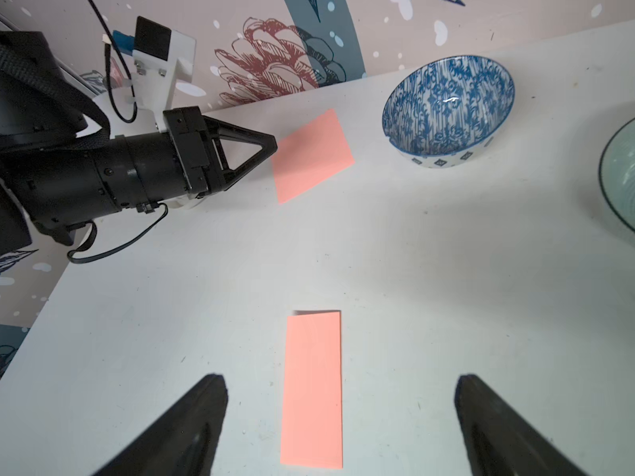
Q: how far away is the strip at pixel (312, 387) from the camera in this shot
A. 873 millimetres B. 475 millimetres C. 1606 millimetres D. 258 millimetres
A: D. 258 millimetres
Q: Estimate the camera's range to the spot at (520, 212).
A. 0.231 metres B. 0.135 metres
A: A. 0.231 metres
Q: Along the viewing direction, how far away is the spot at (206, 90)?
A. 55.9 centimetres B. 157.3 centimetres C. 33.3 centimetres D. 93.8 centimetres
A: A. 55.9 centimetres
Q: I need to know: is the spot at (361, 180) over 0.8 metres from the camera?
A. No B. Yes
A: A. No
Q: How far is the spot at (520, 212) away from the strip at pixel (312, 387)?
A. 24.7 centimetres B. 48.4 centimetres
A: A. 24.7 centimetres
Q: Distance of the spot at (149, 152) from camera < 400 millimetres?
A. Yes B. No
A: A. Yes
